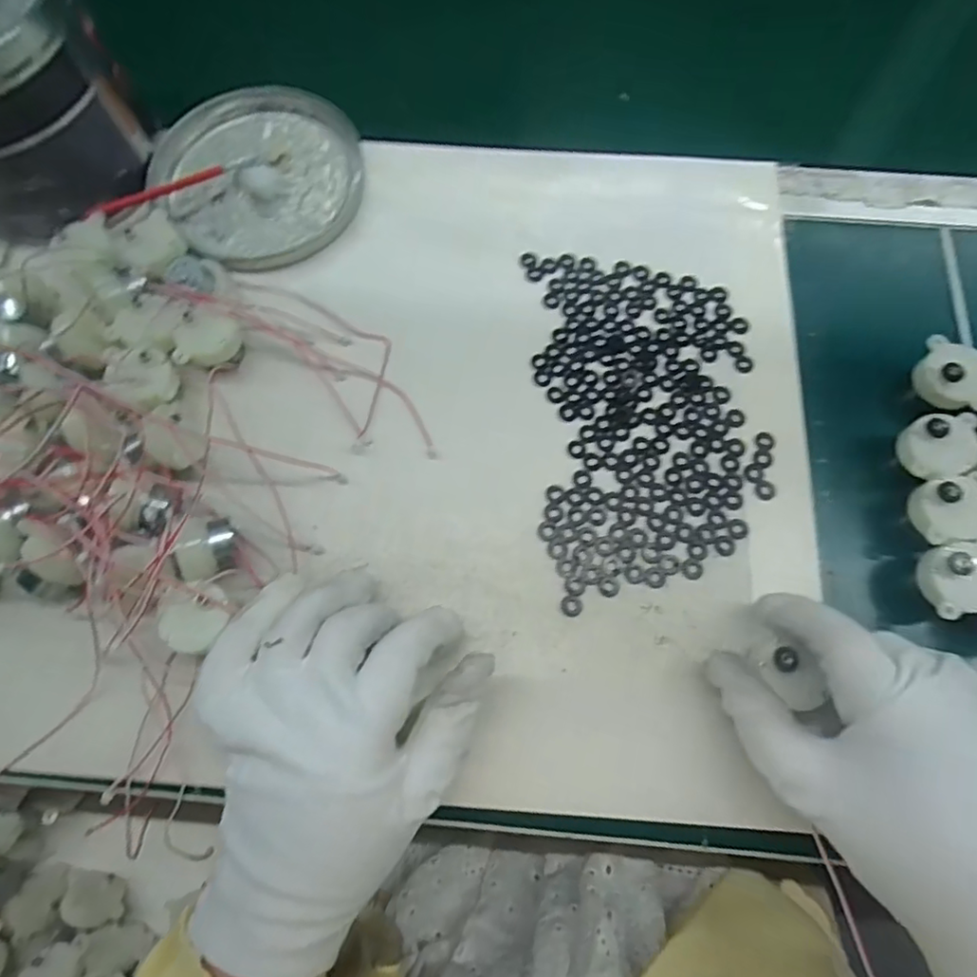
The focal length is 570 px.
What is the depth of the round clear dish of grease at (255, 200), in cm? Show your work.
Opposite edges: (146, 178), (364, 178)
Real size ≈ 13.9 cm
Apparent size = 364 - 146 = 218 px
Distance = focal length · real size / apparent size = 570 · 13.9 / 218 = 36.3 cm
